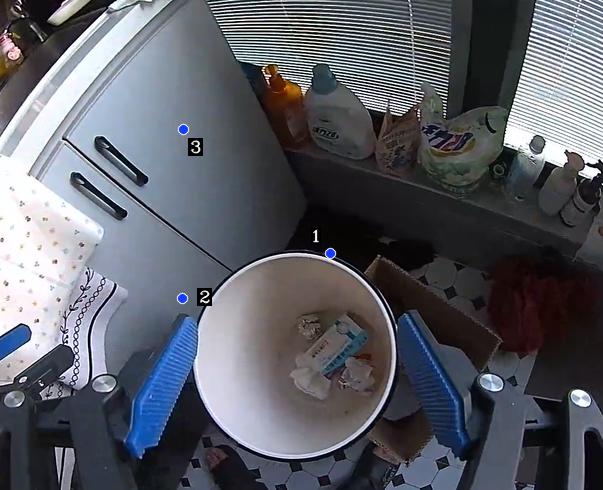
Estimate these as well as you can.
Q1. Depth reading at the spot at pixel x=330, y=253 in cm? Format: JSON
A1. {"result_cm": 111.2}

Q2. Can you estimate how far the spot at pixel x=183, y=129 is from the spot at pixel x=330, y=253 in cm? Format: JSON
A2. {"result_cm": 68.5}

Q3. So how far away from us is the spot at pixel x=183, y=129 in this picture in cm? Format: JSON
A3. {"result_cm": 53.8}

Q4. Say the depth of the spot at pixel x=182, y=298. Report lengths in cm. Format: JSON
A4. {"result_cm": 70.7}

